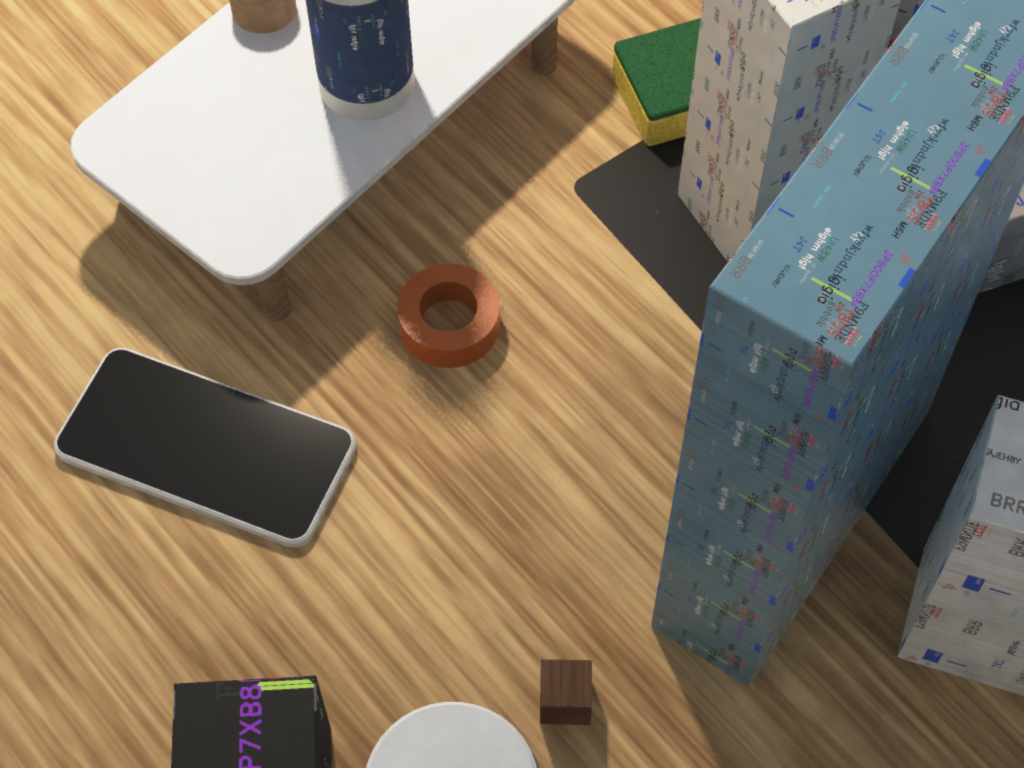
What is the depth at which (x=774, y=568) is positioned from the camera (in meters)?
0.765

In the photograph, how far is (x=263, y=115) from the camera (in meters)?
0.980

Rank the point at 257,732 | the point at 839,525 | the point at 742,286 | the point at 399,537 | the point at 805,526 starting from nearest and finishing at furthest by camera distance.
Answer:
1. the point at 742,286
2. the point at 805,526
3. the point at 257,732
4. the point at 839,525
5. the point at 399,537

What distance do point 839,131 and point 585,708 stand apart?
330 mm

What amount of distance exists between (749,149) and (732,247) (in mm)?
89

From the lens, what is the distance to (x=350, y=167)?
0.963 meters

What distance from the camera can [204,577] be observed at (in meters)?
0.917

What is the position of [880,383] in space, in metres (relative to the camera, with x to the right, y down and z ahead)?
(0.146, 0.000, 0.704)

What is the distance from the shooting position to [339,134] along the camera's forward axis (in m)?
0.974

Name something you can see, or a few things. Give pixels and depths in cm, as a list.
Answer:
- cube (566, 692): 86.0 cm

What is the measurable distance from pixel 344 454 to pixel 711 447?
28.3cm

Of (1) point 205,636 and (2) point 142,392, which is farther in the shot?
(2) point 142,392

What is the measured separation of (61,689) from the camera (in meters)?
0.888

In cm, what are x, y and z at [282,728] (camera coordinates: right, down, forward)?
(-10.3, 15.4, 79.7)

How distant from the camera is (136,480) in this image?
936 millimetres

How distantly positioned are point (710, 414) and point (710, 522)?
88 mm

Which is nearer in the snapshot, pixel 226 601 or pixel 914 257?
pixel 914 257

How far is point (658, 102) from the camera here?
1029 millimetres
